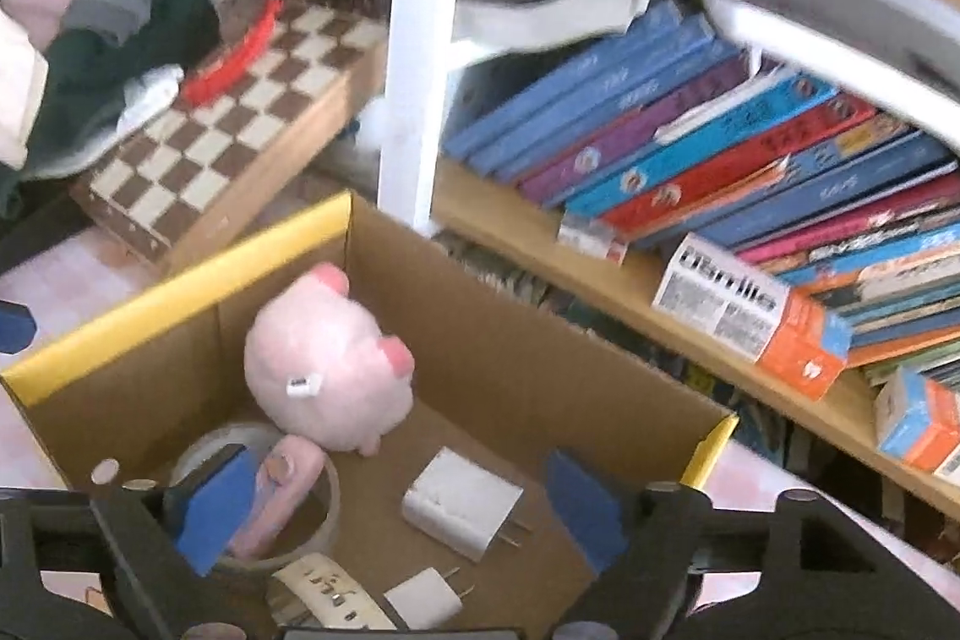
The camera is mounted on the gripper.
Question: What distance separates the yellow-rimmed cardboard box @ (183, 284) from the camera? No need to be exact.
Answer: About 29cm.

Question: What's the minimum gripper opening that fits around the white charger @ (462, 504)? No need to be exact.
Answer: Probably around 5cm.

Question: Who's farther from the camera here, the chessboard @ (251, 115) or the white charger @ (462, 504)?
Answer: The chessboard is the more distant one.

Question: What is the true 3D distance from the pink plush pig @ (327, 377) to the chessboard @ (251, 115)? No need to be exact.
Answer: Best guess: 27cm.

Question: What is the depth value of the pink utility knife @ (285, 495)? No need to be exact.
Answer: Its depth is about 29cm.

